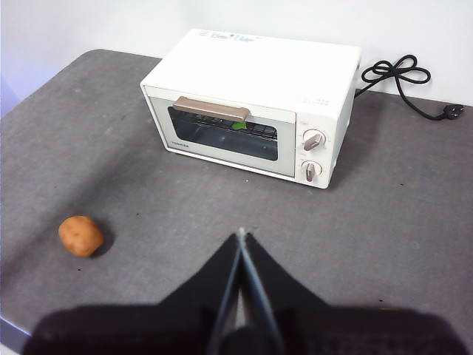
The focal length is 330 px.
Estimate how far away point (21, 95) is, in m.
1.55
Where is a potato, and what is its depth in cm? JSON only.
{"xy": [81, 237], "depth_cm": 58.4}
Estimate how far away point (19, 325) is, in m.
0.54
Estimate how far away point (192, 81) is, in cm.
59.9
